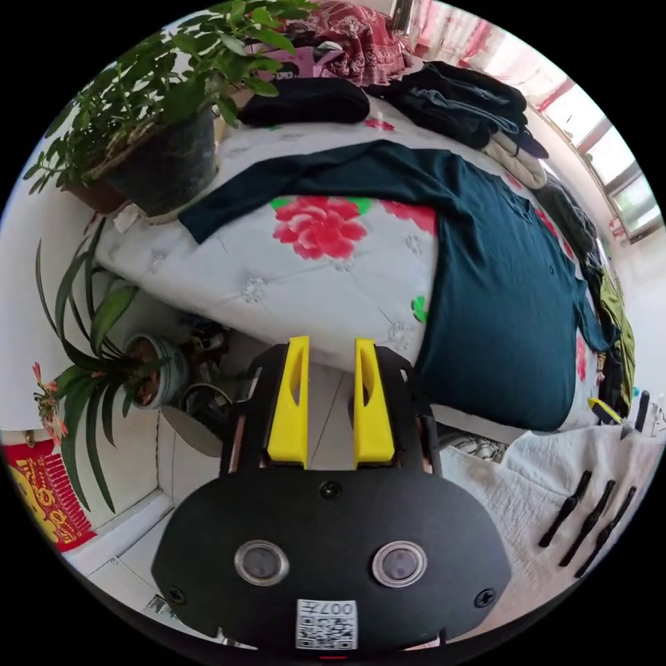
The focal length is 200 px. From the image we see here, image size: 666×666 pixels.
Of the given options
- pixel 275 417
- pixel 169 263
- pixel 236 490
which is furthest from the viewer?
pixel 169 263

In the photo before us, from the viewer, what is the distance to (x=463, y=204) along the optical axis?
0.244 metres

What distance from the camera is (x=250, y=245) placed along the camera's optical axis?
21.2 cm

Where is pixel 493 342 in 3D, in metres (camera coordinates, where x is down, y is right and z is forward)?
(0.005, 0.218, 0.216)

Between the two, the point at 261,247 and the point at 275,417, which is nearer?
the point at 275,417

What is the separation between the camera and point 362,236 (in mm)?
226

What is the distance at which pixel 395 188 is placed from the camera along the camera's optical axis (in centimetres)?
23.6

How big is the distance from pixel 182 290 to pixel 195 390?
0.581m

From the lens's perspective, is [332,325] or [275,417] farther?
[332,325]

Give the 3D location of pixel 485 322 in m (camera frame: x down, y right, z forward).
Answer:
(-0.021, 0.206, 0.219)

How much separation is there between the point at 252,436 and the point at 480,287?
0.310m

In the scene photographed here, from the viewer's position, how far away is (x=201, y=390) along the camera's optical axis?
0.625m

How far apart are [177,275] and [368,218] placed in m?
0.267

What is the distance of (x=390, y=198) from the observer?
0.788ft

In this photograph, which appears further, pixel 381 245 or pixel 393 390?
pixel 381 245

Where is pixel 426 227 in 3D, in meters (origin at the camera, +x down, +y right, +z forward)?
(-0.160, 0.132, 0.238)

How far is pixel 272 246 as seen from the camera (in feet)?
0.699

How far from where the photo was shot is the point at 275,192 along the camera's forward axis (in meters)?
0.217

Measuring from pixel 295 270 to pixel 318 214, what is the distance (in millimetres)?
91

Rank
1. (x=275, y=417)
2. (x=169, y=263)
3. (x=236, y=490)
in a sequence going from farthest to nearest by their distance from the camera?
(x=169, y=263) → (x=275, y=417) → (x=236, y=490)

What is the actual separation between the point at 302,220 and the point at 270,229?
43 millimetres

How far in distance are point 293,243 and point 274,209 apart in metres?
0.068

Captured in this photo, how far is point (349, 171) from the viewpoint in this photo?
0.240m
